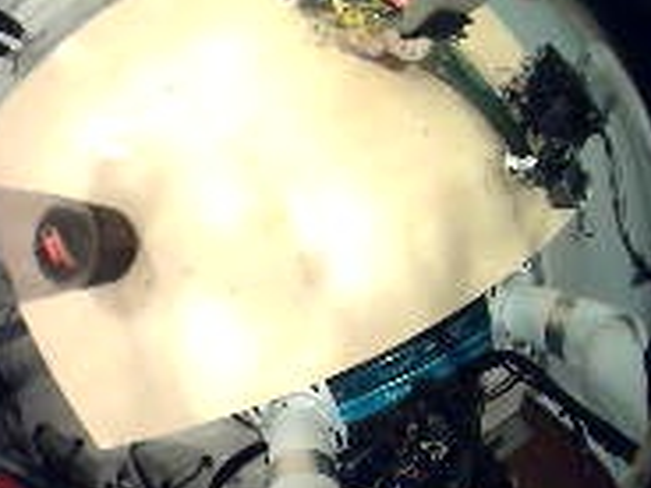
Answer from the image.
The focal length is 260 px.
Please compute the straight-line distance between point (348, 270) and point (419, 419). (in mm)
341
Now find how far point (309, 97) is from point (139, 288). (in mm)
367
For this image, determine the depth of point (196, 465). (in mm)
957
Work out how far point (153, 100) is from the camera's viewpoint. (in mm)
320
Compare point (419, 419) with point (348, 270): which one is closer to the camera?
point (348, 270)
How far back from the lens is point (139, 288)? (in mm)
307
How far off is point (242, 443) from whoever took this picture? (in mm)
1018
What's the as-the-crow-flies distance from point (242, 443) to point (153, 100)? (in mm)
1390
